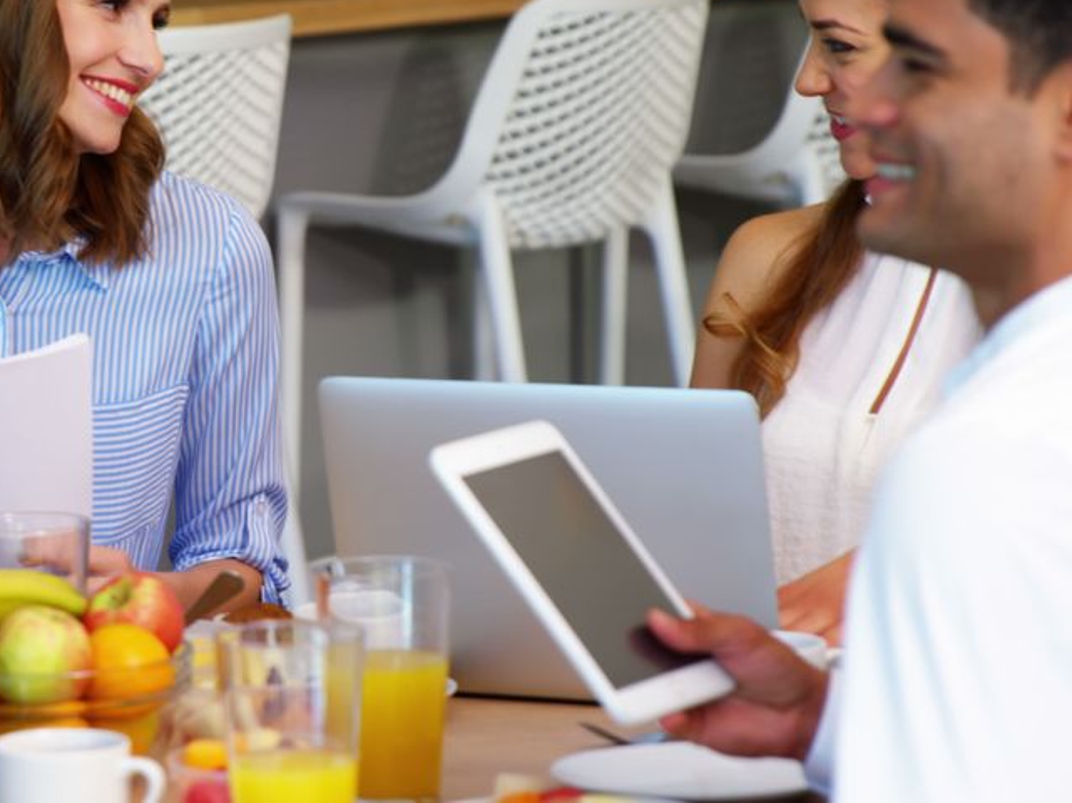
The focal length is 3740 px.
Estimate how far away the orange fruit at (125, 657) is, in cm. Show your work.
Edge pixels: (90, 665), (172, 665)
Real size ~ 5.2 cm
Apparent size = 172 - 90 = 82 px
Distance = focal length * real size / apparent size = 3740 * 5.2 / 82 = 237.2 cm
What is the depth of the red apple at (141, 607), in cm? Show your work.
Edge pixels: (89, 600), (185, 626)
Real size ~ 6.4 cm
Apparent size = sqrt((185 - 89)**2 + (626 - 600)**2) = 99 px
Distance = focal length * real size / apparent size = 3740 * 6.4 / 99 = 241.8 cm
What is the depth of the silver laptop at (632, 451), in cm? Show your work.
Edge pixels: (330, 534), (771, 534)
Real size ~ 29.6 cm
Apparent size = 771 - 330 = 441 px
Distance = focal length * real size / apparent size = 3740 * 29.6 / 441 = 251.0 cm
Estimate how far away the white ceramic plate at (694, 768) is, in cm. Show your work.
Edge pixels: (557, 759), (809, 788)
Real size ~ 16.0 cm
Apparent size = sqrt((809 - 557)**2 + (788 - 759)**2) = 254 px
Distance = focal length * real size / apparent size = 3740 * 16.0 / 254 = 235.6 cm
